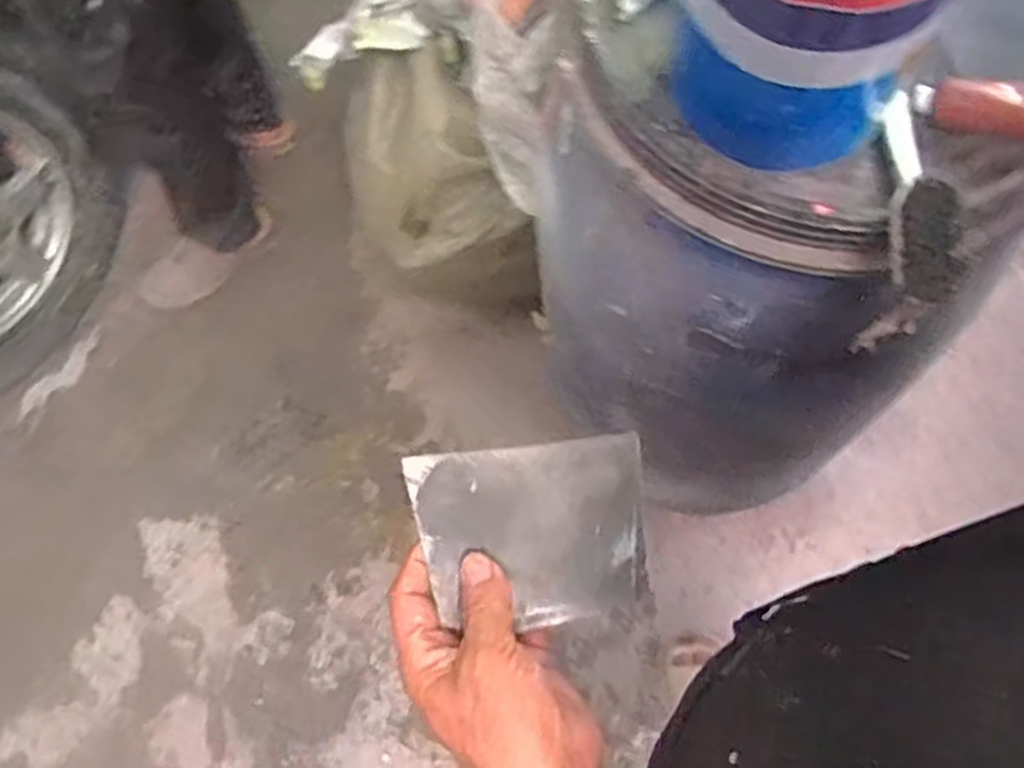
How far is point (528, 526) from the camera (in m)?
0.447
